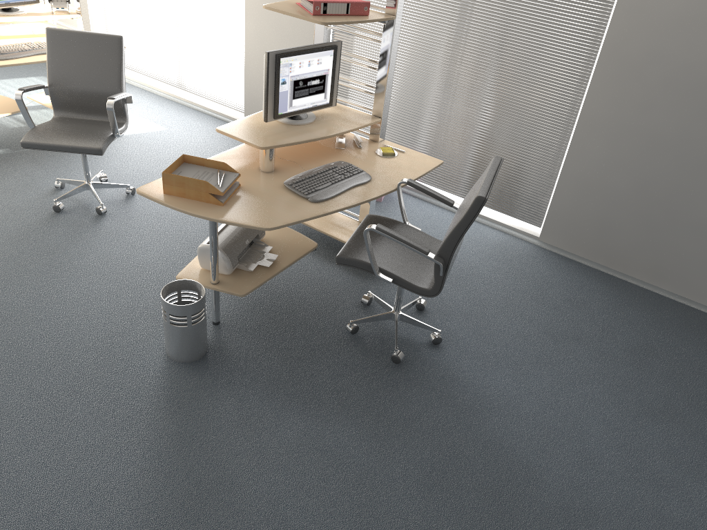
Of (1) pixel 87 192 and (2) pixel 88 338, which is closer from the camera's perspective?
(2) pixel 88 338

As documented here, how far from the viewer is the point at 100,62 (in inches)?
157

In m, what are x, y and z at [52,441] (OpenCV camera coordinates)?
(-1.29, 0.75, 2.61)

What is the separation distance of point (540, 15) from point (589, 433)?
8.22 feet

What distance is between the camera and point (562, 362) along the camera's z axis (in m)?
3.37

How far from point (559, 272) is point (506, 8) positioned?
5.73ft

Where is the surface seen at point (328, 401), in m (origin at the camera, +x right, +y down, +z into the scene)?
(-0.12, 0.66, 2.96)

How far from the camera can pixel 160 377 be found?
298cm

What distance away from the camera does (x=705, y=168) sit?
3588mm

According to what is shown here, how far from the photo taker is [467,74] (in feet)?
13.9

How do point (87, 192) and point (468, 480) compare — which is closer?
point (468, 480)

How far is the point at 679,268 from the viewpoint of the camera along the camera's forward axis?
12.9ft

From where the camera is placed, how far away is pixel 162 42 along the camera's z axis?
5764 millimetres

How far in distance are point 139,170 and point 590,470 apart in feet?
12.1

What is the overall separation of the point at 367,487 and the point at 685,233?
260 cm

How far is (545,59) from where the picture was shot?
3.89 meters

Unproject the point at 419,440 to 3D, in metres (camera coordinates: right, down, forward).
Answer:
(0.30, 0.81, 2.83)

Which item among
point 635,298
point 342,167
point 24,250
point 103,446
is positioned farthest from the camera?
point 635,298

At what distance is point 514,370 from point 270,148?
1.75 meters

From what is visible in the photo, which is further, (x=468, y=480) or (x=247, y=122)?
(x=247, y=122)

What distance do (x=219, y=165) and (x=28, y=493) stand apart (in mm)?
1664

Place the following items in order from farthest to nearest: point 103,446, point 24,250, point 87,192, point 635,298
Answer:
point 87,192
point 635,298
point 24,250
point 103,446

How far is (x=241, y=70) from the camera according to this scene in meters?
5.36
